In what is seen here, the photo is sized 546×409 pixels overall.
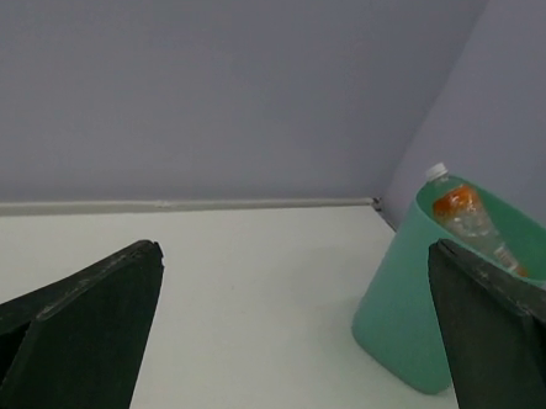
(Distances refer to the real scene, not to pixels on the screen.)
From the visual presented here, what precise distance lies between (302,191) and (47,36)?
572 mm

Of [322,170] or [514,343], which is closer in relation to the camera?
[514,343]

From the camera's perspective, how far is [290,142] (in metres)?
0.937

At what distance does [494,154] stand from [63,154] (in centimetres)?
78.0

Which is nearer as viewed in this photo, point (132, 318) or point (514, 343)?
point (514, 343)

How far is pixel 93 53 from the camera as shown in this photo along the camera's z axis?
673 mm

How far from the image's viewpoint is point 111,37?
26.37 inches

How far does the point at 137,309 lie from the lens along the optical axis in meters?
0.135

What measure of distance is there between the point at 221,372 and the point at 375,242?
0.494 metres

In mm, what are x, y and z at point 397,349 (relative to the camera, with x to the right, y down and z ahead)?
(183, 213, 698)

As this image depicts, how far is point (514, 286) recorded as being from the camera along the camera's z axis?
98 mm

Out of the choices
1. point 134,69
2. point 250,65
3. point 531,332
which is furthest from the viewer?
point 250,65

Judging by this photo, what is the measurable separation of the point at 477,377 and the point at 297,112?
2.694 feet

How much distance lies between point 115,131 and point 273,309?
0.368 m

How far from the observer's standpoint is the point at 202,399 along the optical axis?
0.593 m

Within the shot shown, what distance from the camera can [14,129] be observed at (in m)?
0.693

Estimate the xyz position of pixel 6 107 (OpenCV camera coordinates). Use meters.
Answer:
(-0.355, -0.130, 0.671)

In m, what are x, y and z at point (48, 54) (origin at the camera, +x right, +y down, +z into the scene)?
(-0.292, -0.196, 0.650)

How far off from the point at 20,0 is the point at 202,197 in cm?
43.7

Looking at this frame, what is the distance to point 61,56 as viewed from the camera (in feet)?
2.157

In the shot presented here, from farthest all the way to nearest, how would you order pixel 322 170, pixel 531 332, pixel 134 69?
pixel 322 170 > pixel 134 69 > pixel 531 332

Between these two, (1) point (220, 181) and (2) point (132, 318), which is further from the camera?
(1) point (220, 181)

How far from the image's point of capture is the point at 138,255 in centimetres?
13.6
